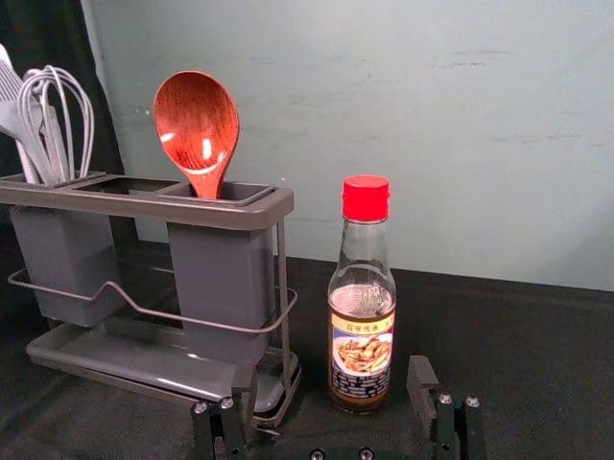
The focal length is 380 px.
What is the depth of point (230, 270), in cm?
24.0
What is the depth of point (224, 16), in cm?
73.8
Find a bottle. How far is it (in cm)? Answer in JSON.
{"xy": [361, 287], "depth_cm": 24.5}
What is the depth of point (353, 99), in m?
0.729
